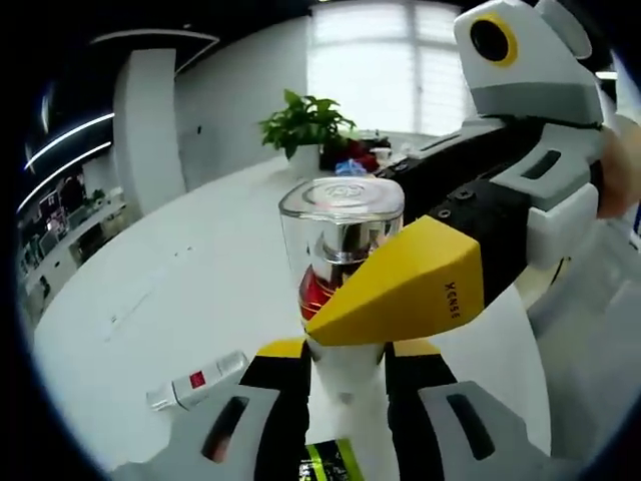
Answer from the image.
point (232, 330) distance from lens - 206 millimeters
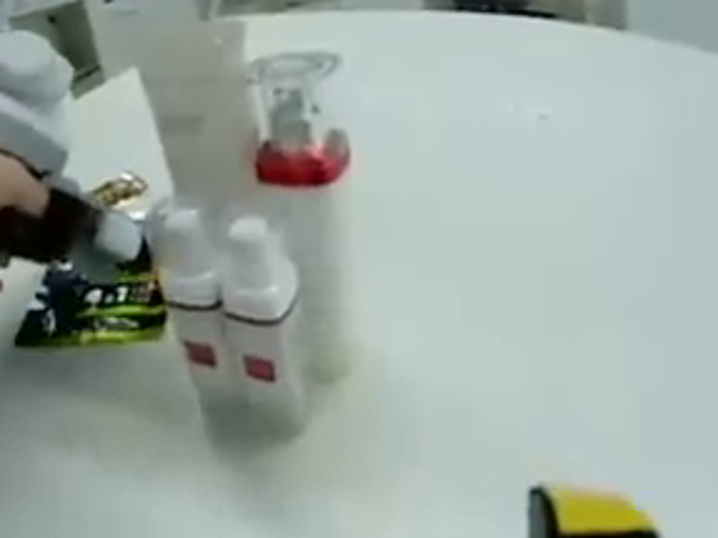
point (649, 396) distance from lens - 262 millimeters
